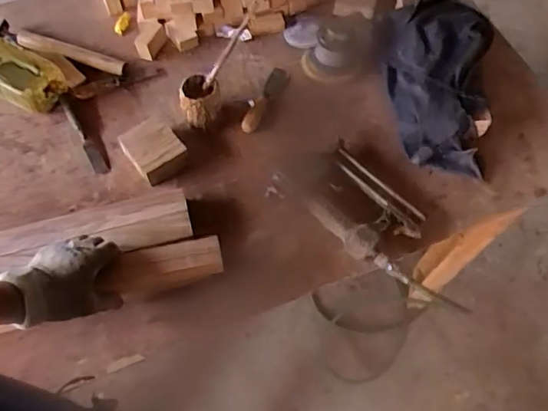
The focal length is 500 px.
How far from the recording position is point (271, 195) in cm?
85.1

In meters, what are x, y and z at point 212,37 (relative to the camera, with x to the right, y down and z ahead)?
(-0.127, -0.345, 1.028)

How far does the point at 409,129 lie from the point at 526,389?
946 millimetres

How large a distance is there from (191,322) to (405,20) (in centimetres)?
68.3

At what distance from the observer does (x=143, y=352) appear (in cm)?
73.2

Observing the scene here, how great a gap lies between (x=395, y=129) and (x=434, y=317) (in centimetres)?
83.6

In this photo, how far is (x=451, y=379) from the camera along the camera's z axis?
1.426 m

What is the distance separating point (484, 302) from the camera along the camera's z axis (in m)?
1.577

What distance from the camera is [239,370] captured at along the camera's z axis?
1.418m

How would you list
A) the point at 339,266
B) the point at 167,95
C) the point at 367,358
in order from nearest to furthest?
1. the point at 339,266
2. the point at 167,95
3. the point at 367,358

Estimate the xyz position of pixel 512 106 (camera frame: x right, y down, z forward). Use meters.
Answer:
(0.448, -0.187, 0.944)

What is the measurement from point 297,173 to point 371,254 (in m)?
0.192

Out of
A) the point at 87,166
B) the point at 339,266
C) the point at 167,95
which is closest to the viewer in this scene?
the point at 339,266

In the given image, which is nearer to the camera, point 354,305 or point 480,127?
point 480,127

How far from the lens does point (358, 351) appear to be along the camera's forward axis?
1483mm

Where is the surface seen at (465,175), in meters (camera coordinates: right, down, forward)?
(0.331, -0.051, 0.869)

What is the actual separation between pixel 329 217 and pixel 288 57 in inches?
14.53

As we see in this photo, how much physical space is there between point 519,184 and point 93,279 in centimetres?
70.9

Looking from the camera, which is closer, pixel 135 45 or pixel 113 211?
pixel 113 211

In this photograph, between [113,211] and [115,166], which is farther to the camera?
[115,166]

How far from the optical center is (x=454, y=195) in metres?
0.872

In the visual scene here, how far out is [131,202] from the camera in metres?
0.809

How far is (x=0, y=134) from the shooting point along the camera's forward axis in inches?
35.24
